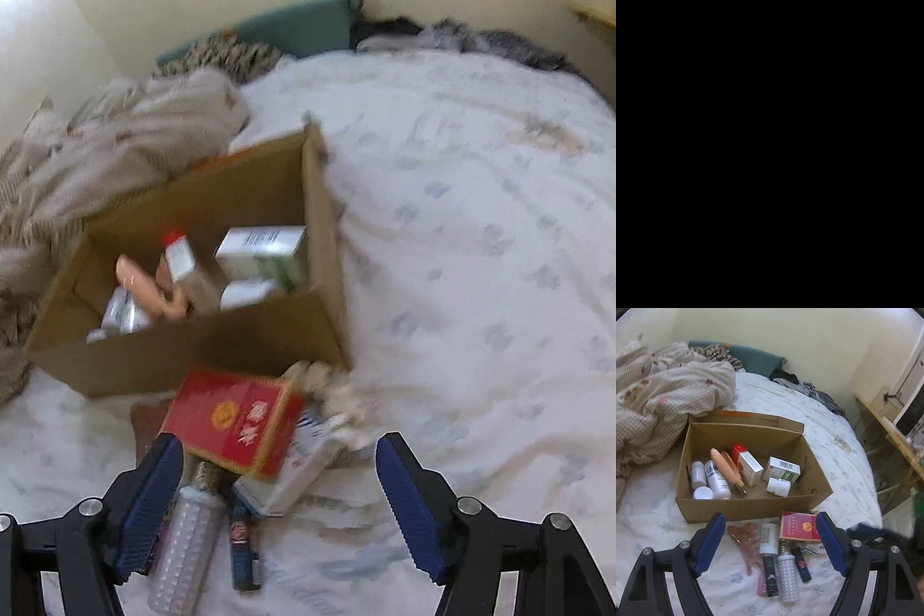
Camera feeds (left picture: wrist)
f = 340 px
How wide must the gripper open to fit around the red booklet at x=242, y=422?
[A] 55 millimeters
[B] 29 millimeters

[A] 55 millimeters

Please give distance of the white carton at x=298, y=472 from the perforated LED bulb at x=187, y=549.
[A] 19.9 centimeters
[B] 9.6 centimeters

[B] 9.6 centimeters

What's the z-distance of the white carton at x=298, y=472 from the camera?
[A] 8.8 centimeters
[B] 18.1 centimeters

[B] 18.1 centimeters

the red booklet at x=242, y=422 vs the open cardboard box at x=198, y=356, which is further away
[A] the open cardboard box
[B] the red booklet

[A] the open cardboard box

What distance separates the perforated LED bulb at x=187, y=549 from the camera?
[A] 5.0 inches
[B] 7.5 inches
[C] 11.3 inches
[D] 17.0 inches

[B] 7.5 inches

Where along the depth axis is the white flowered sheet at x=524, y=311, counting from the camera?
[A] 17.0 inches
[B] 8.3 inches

[B] 8.3 inches

